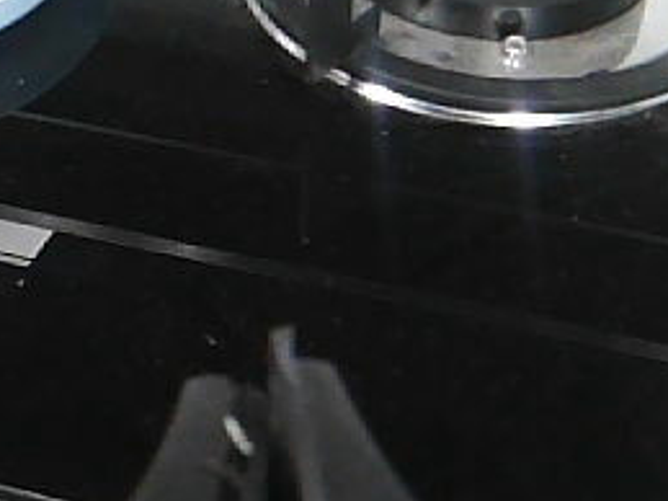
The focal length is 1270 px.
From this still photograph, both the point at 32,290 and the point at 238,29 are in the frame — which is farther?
the point at 238,29

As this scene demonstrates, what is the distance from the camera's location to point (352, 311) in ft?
1.087

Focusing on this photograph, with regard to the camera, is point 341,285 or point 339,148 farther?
point 339,148

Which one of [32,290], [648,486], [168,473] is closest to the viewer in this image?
[168,473]

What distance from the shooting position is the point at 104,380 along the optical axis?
1.024ft

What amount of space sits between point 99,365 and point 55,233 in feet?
0.153

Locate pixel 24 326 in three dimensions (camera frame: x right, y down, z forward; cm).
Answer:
(-7.9, 1.9, 32.1)

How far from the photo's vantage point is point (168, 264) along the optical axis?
338mm

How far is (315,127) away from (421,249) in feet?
0.181

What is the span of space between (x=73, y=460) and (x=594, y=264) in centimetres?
14.5

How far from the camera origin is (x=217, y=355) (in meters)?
0.319

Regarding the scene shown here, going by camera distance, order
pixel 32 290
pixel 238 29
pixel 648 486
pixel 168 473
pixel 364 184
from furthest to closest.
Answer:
1. pixel 238 29
2. pixel 364 184
3. pixel 32 290
4. pixel 648 486
5. pixel 168 473

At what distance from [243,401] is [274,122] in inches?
10.83

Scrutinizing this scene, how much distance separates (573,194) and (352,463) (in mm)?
278

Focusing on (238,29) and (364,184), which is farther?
(238,29)

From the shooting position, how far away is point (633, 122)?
15.15 inches

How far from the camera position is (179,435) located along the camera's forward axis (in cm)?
10.0

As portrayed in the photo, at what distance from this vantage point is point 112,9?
0.411 meters

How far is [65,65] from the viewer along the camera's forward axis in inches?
15.37

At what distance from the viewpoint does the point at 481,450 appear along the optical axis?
30.6cm

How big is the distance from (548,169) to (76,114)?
0.459 ft

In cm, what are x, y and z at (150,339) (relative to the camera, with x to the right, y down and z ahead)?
(-4.6, 2.2, 32.1)

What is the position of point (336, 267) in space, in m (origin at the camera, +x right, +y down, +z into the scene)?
(0.001, 0.004, 0.340)
